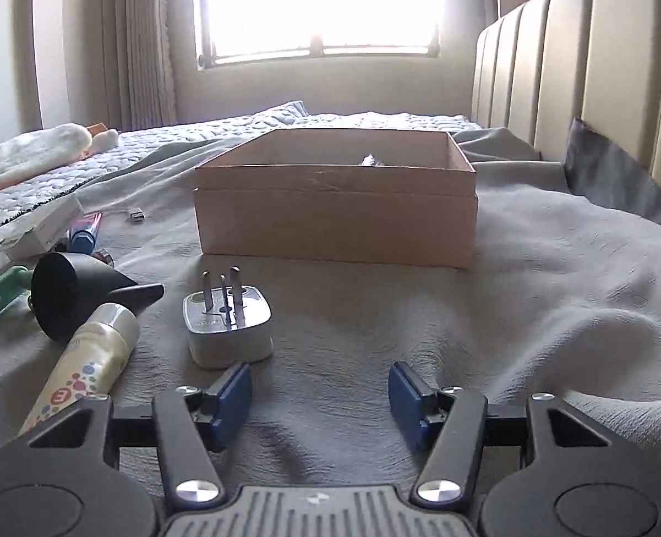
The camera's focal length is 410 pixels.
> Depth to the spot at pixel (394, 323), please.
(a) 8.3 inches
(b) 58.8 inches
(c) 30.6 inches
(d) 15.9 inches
(a)
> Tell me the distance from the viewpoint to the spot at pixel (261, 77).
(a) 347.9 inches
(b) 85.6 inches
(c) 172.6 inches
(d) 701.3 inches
(b)
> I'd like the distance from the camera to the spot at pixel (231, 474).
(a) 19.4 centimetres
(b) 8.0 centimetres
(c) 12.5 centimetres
(c)
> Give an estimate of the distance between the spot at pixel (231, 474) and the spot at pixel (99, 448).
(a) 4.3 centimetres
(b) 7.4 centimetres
(b)
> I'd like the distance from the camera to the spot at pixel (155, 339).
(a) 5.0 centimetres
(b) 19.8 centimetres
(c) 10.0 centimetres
(b)
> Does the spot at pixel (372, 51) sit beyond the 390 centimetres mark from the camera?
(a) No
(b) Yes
(a)
